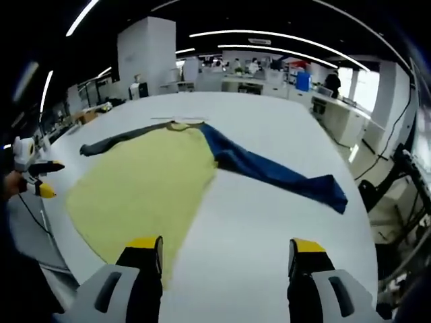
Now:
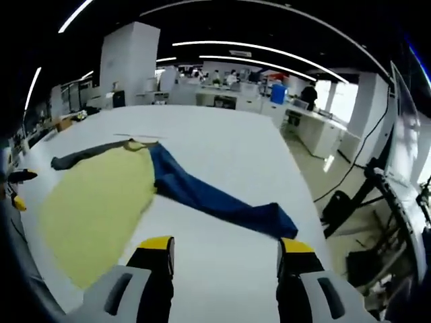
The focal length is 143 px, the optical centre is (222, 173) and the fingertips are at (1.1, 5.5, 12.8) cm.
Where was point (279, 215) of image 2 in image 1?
[334, 186]
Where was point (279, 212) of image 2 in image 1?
[334, 183]
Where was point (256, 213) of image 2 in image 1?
[313, 184]
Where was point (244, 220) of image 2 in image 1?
[305, 190]
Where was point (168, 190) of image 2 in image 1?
[232, 164]
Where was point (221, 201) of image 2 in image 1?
[283, 173]
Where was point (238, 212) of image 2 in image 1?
[298, 183]
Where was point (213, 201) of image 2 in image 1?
[275, 174]
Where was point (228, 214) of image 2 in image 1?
[291, 185]
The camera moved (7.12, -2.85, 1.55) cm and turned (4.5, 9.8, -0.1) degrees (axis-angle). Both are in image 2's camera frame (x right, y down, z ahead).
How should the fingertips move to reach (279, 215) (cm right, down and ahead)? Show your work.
In image 1: (334, 186)
Lens distortion: too large to triangulate
Depth by eye: about 21.2 cm
Right of the camera: about 9.1 cm
Down from the camera: about 6.8 cm
Offset = (right, down, depth) - fingertips = (9.1, 6.8, 21.2) - (1.1, 5.5, 12.8) = (8.0, 1.3, 8.4) cm
Is that point where the fingertips would close? no
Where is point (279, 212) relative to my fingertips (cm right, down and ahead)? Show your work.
In image 1: (334, 183)
Lens distortion: too large to triangulate
Depth by eye: about 21.4 cm
Right of the camera: about 9.3 cm
Down from the camera: about 6.3 cm
Offset = (right, down, depth) - fingertips = (9.3, 6.3, 21.4) - (1.1, 5.5, 12.8) = (8.2, 0.8, 8.6) cm
Is that point where the fingertips would close? no
